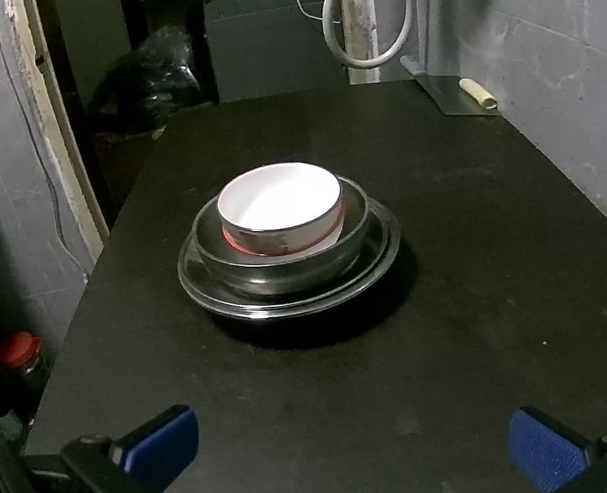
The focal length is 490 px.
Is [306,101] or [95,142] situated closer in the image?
[306,101]

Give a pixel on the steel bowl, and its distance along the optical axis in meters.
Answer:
(282, 270), 0.297 meters

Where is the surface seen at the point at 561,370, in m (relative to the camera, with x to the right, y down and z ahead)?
(0.156, 0.073, 0.258)

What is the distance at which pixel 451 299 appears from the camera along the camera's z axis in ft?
1.073

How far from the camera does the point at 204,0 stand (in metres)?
1.951

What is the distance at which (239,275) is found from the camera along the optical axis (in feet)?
1.000

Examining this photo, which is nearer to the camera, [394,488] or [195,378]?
[394,488]

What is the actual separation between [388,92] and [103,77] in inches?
66.27

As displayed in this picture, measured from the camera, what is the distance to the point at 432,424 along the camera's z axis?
246mm

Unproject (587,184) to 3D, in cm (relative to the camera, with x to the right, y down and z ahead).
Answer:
(27.4, -6.6, 41.6)

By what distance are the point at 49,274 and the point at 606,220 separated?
129.5 centimetres

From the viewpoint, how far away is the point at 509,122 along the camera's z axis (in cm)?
57.7

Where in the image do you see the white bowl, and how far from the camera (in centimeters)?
[282, 211], 31.8 centimeters

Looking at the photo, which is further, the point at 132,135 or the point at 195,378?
the point at 132,135

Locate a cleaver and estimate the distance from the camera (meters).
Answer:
[457,96], 0.662 meters

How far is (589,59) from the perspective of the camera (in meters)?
0.370

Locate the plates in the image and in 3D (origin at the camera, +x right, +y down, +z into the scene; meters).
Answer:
[381,257], at (0.053, 0.007, 0.328)

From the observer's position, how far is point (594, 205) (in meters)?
0.399

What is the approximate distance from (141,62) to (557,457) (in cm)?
209.6

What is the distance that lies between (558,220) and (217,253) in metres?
0.289

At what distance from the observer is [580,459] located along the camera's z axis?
0.083m
